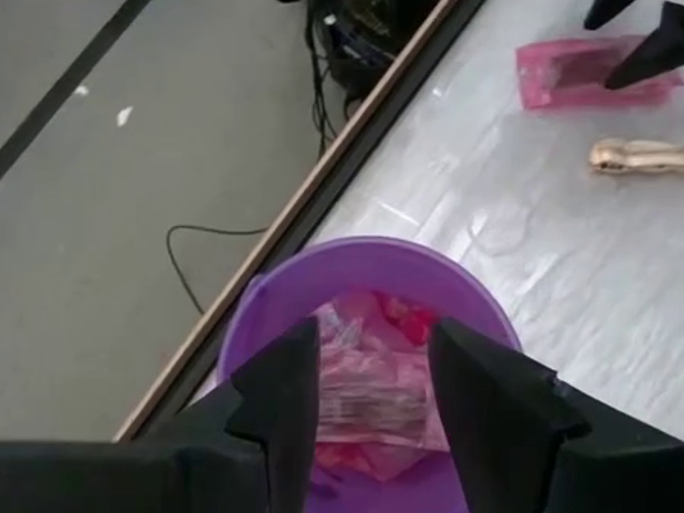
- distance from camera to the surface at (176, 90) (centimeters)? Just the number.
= 139.7
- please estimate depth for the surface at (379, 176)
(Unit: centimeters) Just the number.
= 37.9
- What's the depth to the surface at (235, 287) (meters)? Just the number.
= 0.353
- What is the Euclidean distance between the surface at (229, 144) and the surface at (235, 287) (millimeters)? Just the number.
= 1056
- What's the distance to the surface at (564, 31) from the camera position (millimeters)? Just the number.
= 392
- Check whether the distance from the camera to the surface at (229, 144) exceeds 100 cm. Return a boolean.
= True
